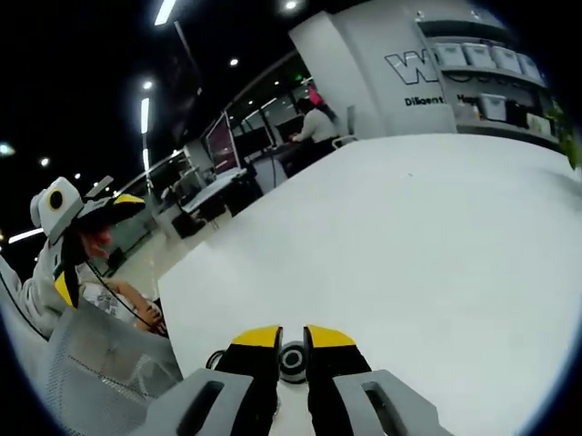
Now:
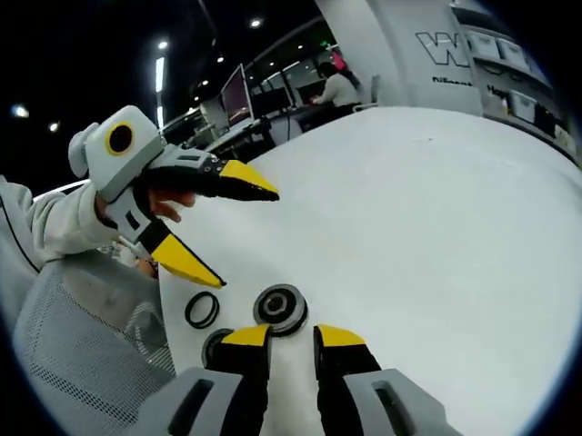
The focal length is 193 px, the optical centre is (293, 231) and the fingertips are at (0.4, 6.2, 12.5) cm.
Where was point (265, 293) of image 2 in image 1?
[281, 350]
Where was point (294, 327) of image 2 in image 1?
[305, 378]
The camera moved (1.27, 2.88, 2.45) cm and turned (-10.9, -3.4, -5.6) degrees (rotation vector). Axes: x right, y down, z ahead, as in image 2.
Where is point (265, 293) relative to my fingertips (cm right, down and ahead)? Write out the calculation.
In image 1: (281, 350)
Lens distortion: too large to triangulate
Depth ≈ 15.2 cm
Right of the camera ≈ -2.3 cm
Down from the camera ≈ 5.2 cm
From the fingertips = (right, down, depth) - fingertips = (-2.3, 5.2, 15.2) - (0.4, 6.2, 12.5) = (-2.7, -1.0, 2.7) cm
Would closing now pinch that exact spot? no
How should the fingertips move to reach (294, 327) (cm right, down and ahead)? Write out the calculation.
In image 1: (305, 378)
Lens distortion: too large to triangulate
Depth ≈ 12.9 cm
Right of the camera ≈ 0.0 cm
Down from the camera ≈ 7.1 cm
From the fingertips = (right, down, depth) - fingertips = (0.0, 7.1, 12.9) - (0.4, 6.2, 12.5) = (-0.4, 0.9, 0.4) cm
Would closing now pinch that exact spot? yes
